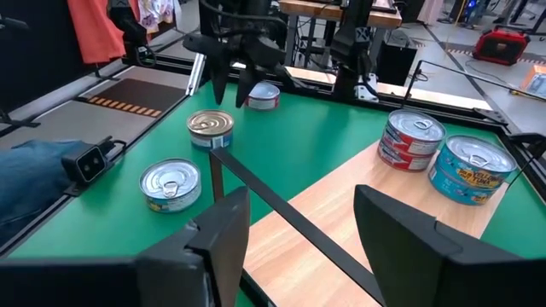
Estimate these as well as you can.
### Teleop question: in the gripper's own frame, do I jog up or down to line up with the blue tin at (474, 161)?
down

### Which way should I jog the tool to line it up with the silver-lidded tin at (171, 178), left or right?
left

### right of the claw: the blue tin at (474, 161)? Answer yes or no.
Yes.

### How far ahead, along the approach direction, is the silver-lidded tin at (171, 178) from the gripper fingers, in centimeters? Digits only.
28.3

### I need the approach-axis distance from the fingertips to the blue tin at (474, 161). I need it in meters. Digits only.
0.242

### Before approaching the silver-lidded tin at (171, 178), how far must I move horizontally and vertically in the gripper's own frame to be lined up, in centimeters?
15.9 to the left, 12.5 down

